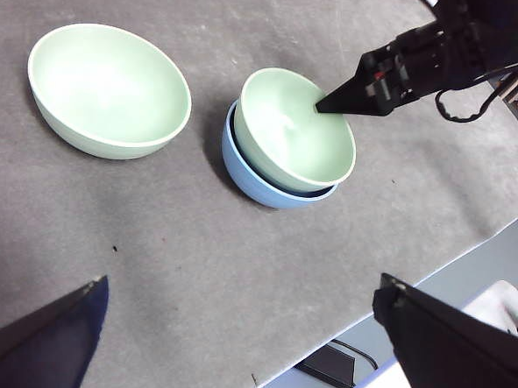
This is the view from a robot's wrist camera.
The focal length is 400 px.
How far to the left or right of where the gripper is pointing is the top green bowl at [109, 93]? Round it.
To be in line with the top green bowl at [109, 93], the fingertips should slide 13 cm left.
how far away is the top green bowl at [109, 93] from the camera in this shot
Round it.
The image puts the top green bowl at [109, 93] at a depth of 40 cm.
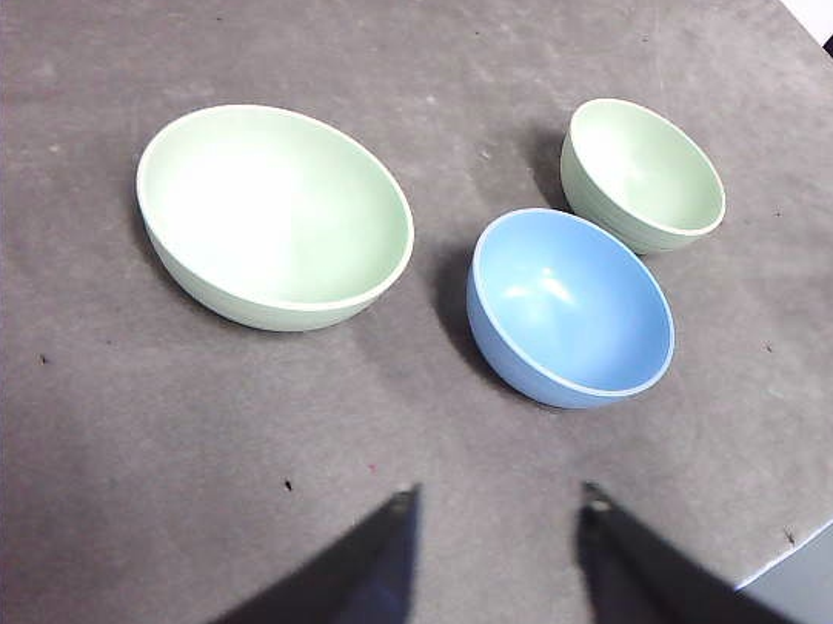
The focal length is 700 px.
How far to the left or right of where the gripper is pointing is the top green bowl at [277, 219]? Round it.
To be in line with the top green bowl at [277, 219], the fingertips should slide 13 cm left.
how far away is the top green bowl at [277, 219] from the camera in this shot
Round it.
The image puts the top green bowl at [277, 219] at a depth of 41 cm.
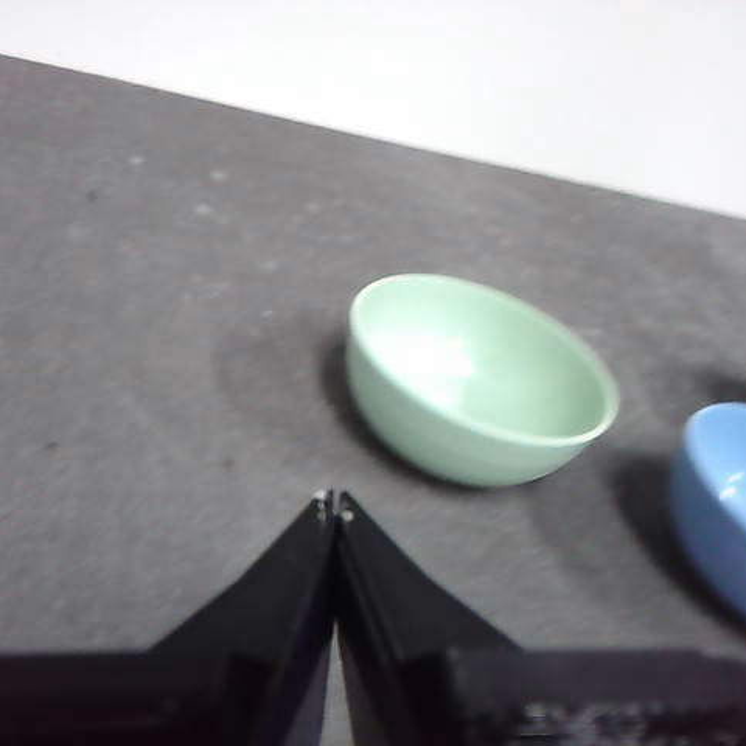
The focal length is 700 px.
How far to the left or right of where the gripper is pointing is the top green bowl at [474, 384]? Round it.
To be in line with the top green bowl at [474, 384], the fingertips should slide 8 cm right.
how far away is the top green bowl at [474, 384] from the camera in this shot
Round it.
The image puts the top green bowl at [474, 384] at a depth of 40 cm.
